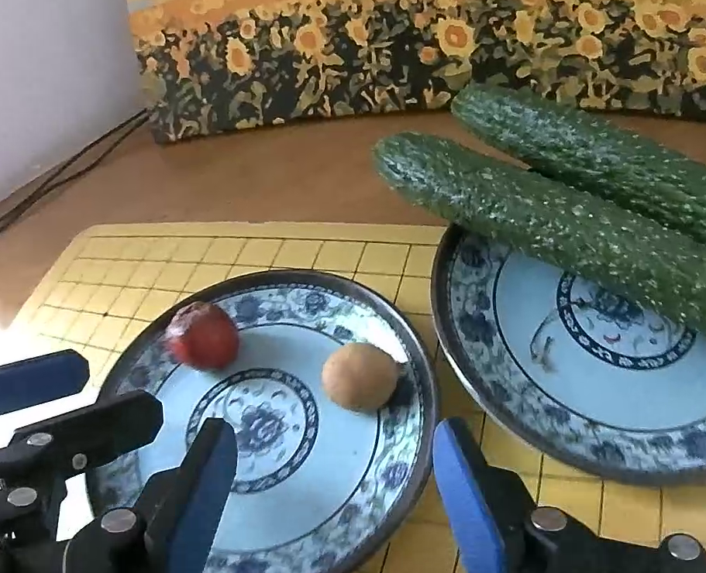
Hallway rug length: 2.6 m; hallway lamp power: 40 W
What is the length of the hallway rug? The hallway rug is 2.6 m long.
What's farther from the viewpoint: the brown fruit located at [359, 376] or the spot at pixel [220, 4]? The spot at pixel [220, 4] is further away.
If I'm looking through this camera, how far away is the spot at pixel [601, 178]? The spot at pixel [601, 178] sits about 18.7cm away.
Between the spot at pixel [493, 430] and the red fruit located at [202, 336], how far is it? roughly 12.0cm
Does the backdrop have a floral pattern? Yes
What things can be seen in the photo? Two plates, two cucumbers, a red fruit, a brown round item, a gridded board, sunflower-patterned fabric, cables and gripper fingers
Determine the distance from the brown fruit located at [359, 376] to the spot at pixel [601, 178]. Estimated: 13.6cm.
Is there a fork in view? No
